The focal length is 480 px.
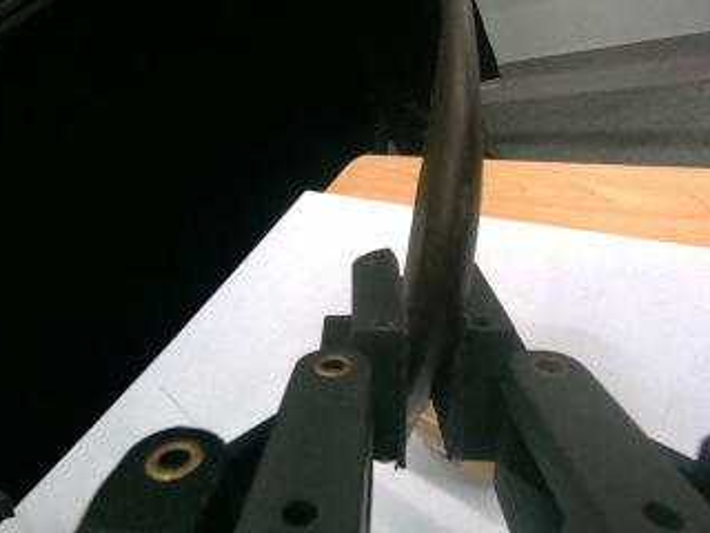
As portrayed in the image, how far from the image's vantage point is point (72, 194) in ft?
3.174

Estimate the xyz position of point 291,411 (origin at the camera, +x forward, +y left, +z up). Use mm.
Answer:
(62, 8, -19)

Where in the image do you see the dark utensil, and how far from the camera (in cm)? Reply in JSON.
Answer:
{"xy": [447, 198], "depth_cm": 7.0}

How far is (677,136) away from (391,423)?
151.4 centimetres

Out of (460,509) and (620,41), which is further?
(620,41)

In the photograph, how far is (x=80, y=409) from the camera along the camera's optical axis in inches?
40.97

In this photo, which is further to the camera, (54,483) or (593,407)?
(54,483)

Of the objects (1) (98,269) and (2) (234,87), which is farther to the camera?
(2) (234,87)

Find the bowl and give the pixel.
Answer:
(435,427)

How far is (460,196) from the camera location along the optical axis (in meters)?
0.070

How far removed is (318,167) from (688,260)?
3.884 ft

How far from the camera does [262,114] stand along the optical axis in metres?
1.249

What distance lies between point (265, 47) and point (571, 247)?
1.086 m

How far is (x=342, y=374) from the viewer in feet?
0.229

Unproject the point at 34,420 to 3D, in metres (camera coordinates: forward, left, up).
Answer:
(0.979, 0.645, -0.311)

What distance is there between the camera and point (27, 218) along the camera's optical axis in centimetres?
92.3

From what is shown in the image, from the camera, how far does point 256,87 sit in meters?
1.223

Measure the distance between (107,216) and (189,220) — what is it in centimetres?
18.3

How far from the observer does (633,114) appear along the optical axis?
140.2 centimetres
